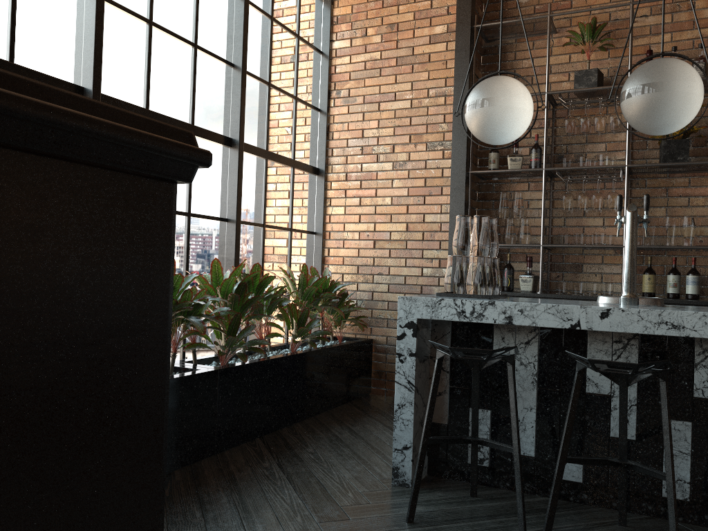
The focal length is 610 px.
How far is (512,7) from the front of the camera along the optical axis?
507cm

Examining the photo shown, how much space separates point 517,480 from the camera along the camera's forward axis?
243 cm

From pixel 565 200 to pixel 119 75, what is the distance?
313 cm

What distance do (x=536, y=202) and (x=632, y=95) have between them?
226cm

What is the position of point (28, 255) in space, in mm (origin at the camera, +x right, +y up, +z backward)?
(-278, 9, -523)

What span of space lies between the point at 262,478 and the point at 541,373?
1408mm

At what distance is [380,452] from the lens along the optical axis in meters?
3.44

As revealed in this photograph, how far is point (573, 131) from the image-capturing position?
453 centimetres

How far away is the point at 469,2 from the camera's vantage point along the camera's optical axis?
15.8 ft

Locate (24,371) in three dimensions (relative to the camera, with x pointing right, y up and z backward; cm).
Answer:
(-28, -9, -52)

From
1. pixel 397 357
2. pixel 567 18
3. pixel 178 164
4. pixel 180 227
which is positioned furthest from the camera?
pixel 567 18

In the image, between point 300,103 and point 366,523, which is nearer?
point 366,523

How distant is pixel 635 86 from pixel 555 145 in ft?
7.37

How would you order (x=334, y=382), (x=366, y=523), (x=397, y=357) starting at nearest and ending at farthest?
1. (x=366, y=523)
2. (x=397, y=357)
3. (x=334, y=382)

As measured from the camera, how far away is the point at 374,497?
2748 millimetres

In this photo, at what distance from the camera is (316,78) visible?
17.4 feet

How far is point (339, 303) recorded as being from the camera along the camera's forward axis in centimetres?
468

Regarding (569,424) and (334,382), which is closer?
(569,424)

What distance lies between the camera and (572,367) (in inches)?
109

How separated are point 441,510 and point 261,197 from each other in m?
2.75

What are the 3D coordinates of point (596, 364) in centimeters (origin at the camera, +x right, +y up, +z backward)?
(95, -39, -240)

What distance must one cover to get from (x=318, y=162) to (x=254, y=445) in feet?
8.82

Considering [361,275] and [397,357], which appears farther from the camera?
[361,275]
